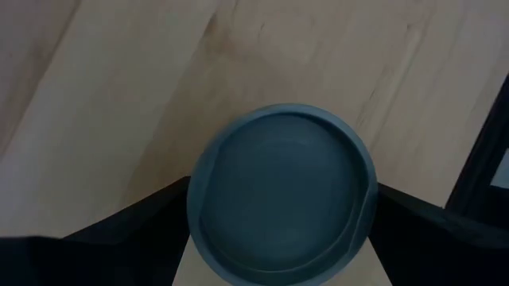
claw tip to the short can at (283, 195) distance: 1.3 cm
